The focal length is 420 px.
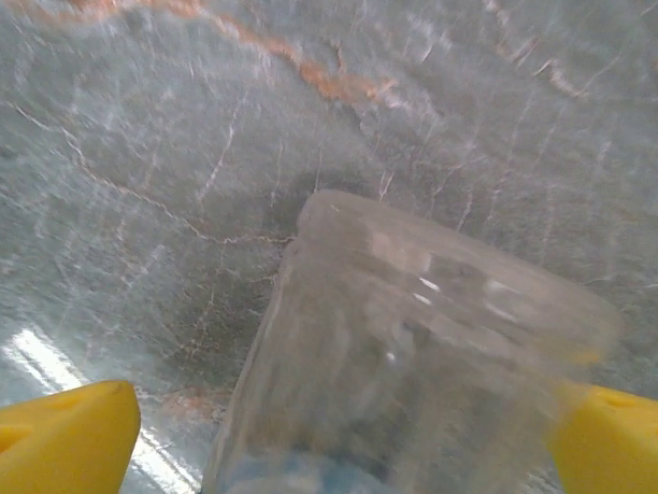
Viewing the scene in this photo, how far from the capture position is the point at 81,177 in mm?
115

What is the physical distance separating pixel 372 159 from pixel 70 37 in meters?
0.09

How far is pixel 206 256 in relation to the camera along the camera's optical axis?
0.387 ft

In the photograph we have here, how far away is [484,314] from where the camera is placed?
0.12 meters

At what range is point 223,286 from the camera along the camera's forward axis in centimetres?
11.9

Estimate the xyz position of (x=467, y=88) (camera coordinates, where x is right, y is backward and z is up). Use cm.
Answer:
(3.9, -11.6, 4.4)

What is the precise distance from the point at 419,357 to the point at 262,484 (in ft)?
0.19

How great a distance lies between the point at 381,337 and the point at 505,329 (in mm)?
36

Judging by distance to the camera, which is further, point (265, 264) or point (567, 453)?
point (265, 264)

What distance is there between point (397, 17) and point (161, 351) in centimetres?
11.4

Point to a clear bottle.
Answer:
[411, 353]

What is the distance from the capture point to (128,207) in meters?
0.12

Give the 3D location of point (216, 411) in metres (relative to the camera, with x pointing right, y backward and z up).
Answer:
(-0.032, -0.122, -0.047)

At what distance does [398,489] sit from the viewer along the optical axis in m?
0.12

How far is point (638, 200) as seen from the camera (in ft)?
0.39

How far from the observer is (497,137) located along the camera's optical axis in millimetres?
117
